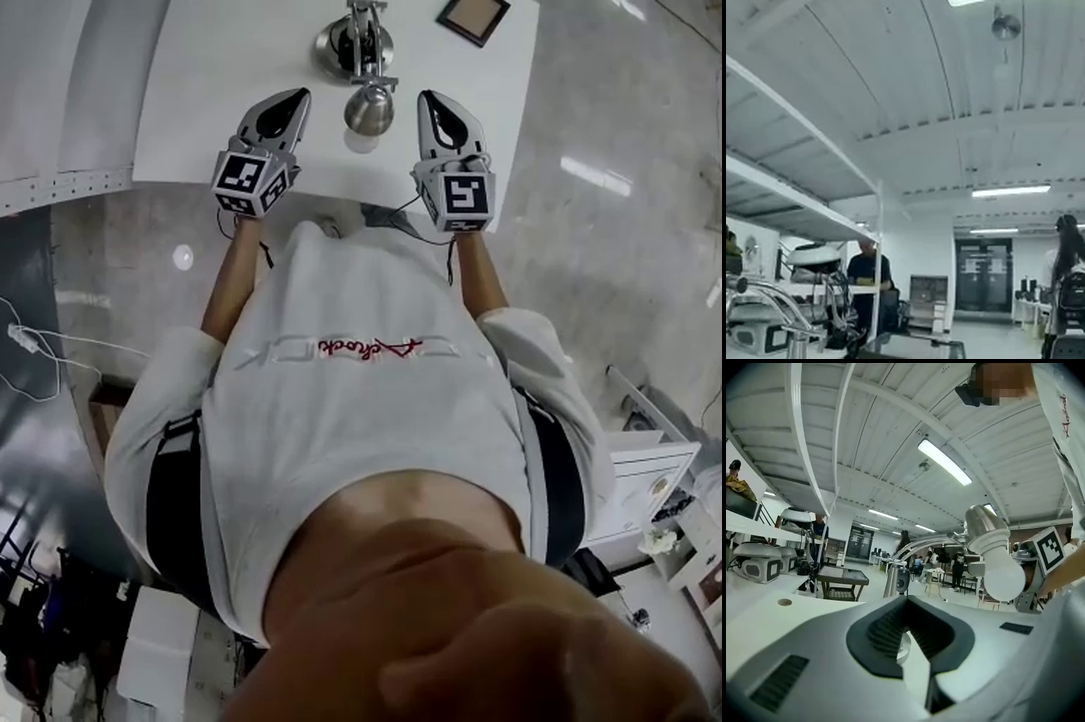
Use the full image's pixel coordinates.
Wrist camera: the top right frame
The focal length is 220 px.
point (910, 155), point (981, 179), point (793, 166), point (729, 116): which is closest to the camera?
point (729, 116)

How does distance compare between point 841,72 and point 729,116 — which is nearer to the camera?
point 729,116

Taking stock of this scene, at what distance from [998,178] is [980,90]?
2146mm

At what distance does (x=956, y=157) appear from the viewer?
11.888 ft

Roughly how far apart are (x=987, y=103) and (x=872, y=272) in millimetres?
2120

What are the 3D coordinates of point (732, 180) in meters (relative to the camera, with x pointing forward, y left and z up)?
(0.731, 0.669, 0.035)

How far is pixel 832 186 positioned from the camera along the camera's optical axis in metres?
1.869

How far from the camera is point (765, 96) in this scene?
872 mm

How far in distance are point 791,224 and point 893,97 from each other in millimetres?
1735

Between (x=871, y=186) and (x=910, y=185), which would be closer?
(x=871, y=186)

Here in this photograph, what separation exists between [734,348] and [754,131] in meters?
1.207

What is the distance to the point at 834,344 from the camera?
1072 millimetres

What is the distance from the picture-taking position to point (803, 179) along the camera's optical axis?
1694mm

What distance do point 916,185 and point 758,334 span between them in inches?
154.18

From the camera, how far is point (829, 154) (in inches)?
55.39

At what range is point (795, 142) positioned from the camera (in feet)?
4.082

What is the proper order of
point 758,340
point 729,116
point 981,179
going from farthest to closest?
point 981,179
point 729,116
point 758,340

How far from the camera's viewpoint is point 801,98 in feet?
7.372

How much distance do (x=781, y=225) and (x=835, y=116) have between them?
5.335ft

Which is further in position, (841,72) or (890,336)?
(841,72)

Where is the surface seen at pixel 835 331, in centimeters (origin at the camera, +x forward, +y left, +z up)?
(116.4, 37.7, -95.2)

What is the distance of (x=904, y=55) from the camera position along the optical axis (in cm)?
203.6

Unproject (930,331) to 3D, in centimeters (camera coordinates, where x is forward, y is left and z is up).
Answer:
(433.8, -78.3, -311.9)
